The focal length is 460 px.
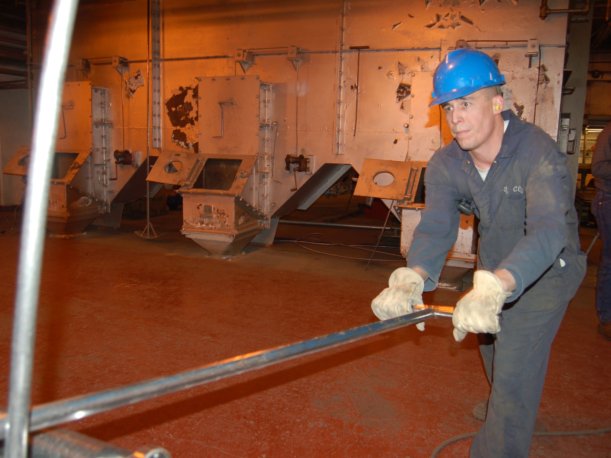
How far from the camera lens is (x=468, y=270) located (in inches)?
157

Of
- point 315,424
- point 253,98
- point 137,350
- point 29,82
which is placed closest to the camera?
point 315,424

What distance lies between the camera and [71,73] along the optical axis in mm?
5992

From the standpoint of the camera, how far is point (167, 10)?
5373mm

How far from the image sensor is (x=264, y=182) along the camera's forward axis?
16.5ft

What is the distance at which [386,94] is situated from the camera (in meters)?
4.61

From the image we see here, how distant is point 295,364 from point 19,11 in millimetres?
7111

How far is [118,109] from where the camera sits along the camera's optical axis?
5693mm

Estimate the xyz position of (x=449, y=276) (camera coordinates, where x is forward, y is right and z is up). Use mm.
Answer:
(3947, 1226, -407)

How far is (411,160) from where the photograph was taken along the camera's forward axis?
4555 millimetres

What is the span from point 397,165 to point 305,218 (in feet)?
11.7

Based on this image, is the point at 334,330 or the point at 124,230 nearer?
the point at 334,330

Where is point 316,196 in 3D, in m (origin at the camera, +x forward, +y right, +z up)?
(5.50, 0.13, 0.39)

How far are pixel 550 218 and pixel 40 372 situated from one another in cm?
240

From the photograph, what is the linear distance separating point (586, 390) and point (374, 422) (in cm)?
113

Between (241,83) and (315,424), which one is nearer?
(315,424)

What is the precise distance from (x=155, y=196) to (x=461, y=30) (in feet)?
17.5

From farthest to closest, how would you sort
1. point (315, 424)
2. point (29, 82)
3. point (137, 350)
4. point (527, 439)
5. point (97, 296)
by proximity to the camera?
point (29, 82)
point (97, 296)
point (137, 350)
point (315, 424)
point (527, 439)

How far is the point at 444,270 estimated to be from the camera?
12.9ft

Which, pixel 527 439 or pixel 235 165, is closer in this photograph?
pixel 527 439

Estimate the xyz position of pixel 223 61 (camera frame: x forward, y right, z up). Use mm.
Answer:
(5182, -934, 1907)

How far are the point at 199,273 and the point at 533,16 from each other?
12.4 ft

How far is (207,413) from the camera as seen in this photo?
200 cm
